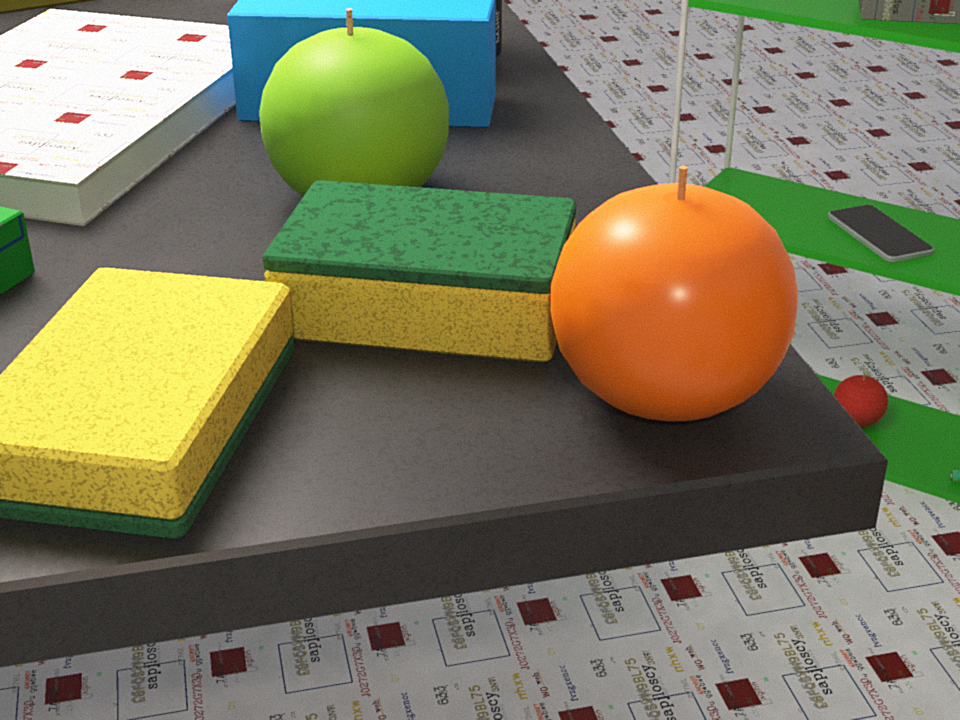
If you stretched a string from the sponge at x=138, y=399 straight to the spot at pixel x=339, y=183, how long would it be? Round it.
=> Approximately 6 inches.
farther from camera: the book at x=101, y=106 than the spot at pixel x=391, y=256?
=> Yes.
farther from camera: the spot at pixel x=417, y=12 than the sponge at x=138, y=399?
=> Yes.
